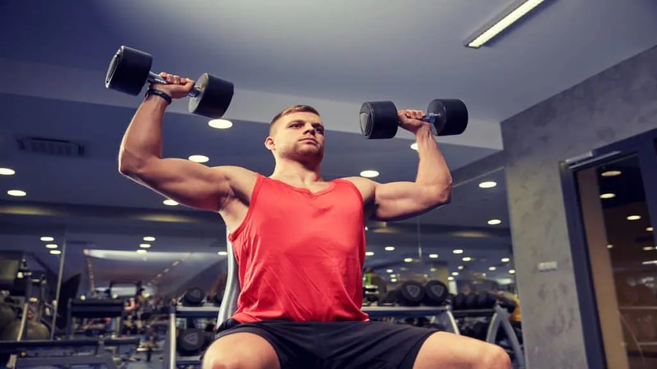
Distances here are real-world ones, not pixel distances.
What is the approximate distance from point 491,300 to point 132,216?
3784mm

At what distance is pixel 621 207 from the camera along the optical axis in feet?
10.8

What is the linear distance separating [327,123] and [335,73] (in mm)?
462

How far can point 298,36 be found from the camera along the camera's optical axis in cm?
269

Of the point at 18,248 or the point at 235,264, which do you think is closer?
the point at 235,264

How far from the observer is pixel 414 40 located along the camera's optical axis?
9.04 feet

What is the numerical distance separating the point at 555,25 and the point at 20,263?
516cm

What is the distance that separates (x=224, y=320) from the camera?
4.10 ft

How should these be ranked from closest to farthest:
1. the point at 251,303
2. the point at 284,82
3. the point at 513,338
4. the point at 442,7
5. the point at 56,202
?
the point at 251,303 < the point at 442,7 < the point at 284,82 < the point at 513,338 < the point at 56,202

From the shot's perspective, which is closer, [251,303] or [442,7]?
[251,303]

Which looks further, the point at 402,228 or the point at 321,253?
the point at 402,228

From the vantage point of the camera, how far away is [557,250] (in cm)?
332

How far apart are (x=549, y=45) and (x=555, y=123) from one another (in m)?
0.78

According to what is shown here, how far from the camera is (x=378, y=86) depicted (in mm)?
3305

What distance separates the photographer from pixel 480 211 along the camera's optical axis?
4879 mm

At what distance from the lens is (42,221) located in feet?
17.6

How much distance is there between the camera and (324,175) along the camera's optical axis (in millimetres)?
4594

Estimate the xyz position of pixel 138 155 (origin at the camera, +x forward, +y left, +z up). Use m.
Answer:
(1.09, 0.40, 0.06)

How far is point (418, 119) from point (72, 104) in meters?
2.26

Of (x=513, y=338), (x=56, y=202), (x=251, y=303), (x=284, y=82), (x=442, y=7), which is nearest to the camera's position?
(x=251, y=303)

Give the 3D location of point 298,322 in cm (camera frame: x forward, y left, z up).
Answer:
(104, 6, -28)

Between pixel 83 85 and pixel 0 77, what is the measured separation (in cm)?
42

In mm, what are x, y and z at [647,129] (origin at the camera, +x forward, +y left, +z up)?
(2861, -1774, 308)
